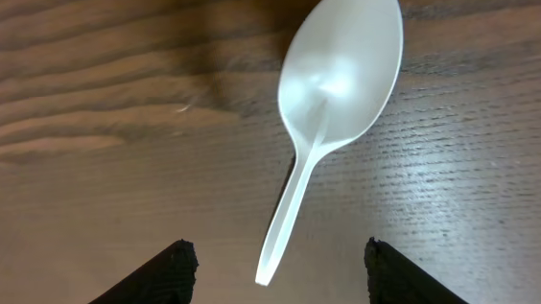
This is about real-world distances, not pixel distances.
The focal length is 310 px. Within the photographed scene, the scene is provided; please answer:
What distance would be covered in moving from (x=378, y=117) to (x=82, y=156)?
14.1cm

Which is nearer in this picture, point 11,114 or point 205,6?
point 205,6

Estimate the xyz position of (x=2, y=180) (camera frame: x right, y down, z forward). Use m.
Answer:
(-0.152, 0.016, 0.178)

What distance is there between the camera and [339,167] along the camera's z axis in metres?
0.132

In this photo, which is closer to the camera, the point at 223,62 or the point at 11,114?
the point at 223,62

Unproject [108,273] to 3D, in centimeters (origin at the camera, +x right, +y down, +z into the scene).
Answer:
(-10.9, 8.2, 21.1)

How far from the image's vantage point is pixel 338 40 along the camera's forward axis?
0.095 meters

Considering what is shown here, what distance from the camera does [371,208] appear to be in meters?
0.141

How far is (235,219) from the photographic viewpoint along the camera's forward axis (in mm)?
160

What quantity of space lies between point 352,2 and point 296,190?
0.264 ft

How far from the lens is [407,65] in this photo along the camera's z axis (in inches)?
4.11

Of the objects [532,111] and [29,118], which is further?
[29,118]

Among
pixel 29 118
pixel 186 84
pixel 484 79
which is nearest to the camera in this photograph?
pixel 484 79

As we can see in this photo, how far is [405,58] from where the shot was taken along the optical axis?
0.339ft

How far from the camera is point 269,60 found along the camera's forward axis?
11.3 centimetres

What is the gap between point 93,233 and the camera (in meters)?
0.190

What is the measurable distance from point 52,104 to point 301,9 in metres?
0.119

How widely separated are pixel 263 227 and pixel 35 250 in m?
0.166

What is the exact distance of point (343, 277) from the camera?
171 mm

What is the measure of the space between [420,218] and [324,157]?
53mm

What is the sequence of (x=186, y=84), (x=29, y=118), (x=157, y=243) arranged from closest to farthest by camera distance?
(x=186, y=84)
(x=29, y=118)
(x=157, y=243)

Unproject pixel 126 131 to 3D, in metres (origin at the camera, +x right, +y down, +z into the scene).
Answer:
(-0.066, -0.009, 0.142)

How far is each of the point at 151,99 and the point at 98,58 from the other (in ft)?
0.083
